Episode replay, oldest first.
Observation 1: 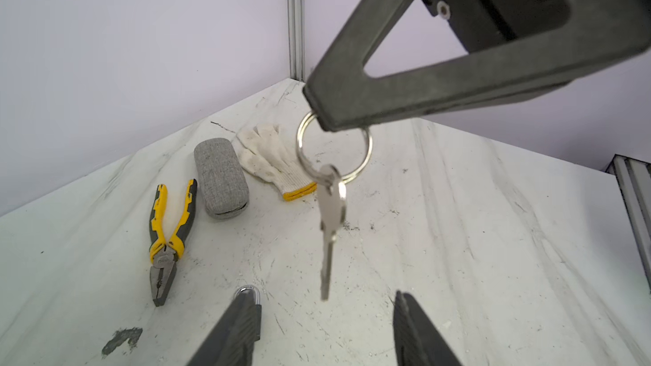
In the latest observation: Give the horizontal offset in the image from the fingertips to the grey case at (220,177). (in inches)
left by 6
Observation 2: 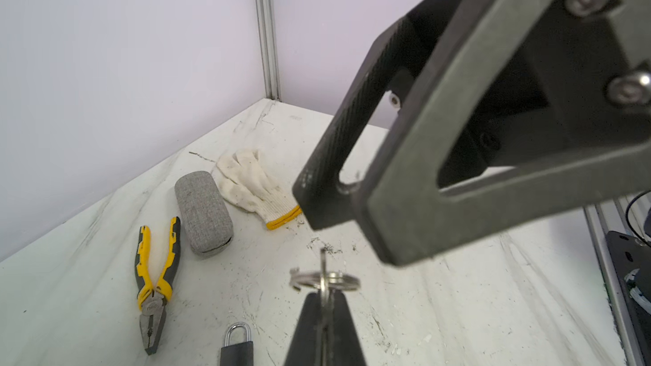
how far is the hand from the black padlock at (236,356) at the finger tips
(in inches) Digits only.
10
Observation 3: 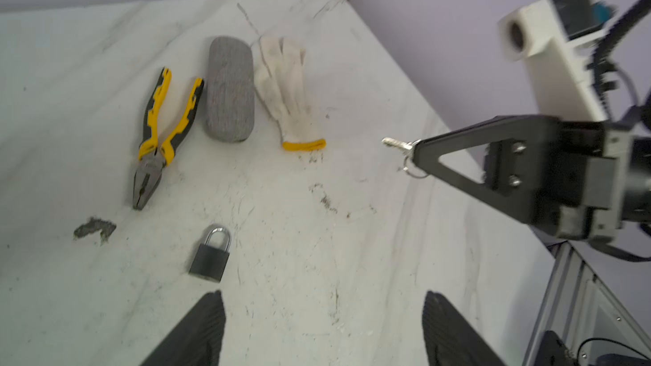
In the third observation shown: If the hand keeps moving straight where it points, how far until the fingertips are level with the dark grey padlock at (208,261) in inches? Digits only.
6
